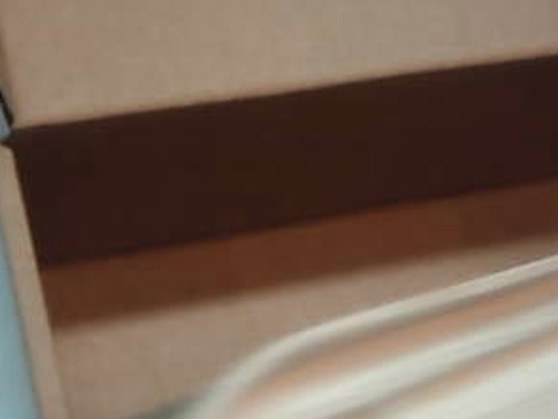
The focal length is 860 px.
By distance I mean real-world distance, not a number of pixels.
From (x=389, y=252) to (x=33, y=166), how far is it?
4.41 inches

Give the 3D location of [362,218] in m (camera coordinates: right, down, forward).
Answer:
(0.025, 0.003, 0.265)

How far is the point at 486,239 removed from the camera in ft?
0.890

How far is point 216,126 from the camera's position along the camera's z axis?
211 mm

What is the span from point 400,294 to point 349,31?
3.10 inches

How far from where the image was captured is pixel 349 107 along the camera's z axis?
0.222 m

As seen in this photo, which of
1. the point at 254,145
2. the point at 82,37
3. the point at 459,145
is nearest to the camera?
the point at 82,37

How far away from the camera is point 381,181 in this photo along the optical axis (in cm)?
25.6

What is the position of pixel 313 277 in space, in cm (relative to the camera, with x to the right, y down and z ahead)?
(1.0, 2.0, 25.1)

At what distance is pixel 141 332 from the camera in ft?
0.760

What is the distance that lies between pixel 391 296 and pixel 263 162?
5.8 centimetres

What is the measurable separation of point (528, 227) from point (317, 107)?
9.6 centimetres

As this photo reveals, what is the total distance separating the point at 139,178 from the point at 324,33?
2.30 inches

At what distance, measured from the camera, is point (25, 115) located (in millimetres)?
188

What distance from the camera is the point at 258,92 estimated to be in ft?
0.675

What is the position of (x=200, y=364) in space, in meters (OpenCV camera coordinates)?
(-0.021, 0.042, 0.230)

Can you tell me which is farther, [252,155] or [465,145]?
[465,145]

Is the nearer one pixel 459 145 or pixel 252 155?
pixel 252 155

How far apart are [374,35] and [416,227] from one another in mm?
69

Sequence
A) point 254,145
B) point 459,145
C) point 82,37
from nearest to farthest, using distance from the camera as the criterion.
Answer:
point 82,37
point 254,145
point 459,145

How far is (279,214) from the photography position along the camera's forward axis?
0.252m

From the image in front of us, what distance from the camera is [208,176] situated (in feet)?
0.742
